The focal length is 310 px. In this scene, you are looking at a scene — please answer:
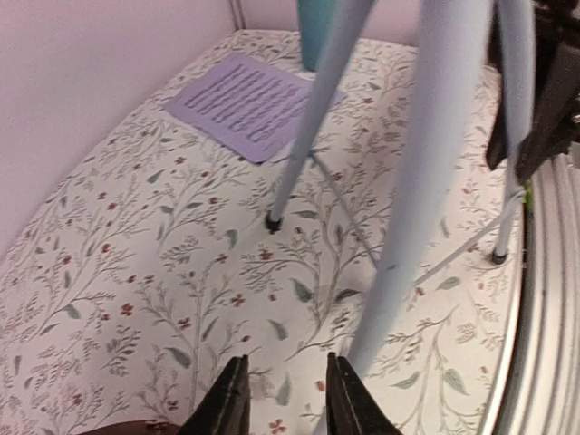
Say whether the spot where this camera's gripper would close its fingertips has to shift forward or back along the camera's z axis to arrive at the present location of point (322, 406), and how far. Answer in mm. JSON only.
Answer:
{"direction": "forward", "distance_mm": 140}

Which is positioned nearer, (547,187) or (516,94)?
(516,94)

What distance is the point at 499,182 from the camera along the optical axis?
34.6cm

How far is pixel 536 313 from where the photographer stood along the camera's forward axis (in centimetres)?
24.1

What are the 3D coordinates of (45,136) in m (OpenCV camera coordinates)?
(-0.433, -0.139, 0.427)

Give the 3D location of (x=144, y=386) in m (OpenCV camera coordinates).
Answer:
(-0.146, 0.176, 0.259)

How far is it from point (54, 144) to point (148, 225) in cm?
29.0

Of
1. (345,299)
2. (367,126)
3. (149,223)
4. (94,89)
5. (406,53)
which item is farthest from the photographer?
(406,53)

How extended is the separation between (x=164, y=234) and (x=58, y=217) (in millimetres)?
233

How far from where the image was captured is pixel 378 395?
23.3cm

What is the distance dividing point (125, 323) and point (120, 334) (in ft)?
0.049

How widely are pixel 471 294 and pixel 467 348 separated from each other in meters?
0.056

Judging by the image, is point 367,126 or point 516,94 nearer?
point 516,94

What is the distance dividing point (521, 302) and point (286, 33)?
2.439 feet

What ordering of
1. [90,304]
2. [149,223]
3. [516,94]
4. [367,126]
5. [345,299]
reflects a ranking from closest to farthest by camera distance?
[516,94]
[345,299]
[90,304]
[149,223]
[367,126]

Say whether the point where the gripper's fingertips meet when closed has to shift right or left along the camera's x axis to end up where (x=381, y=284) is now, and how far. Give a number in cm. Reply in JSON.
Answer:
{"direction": "right", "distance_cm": 2.9}

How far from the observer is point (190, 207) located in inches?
15.36

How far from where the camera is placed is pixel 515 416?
190 mm

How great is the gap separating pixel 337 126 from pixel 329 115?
0.101ft

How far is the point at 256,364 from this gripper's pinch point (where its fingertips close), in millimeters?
195

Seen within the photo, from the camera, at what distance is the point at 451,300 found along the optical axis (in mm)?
271

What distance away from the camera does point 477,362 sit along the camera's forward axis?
0.230m

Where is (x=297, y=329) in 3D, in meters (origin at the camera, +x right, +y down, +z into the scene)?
(0.010, 0.110, 0.280)

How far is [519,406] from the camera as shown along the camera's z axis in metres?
0.194

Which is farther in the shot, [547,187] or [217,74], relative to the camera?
[217,74]

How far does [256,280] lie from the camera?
31.7cm

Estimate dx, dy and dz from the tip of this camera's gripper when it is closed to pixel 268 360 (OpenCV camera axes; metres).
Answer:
(-0.018, 0.085, 0.172)
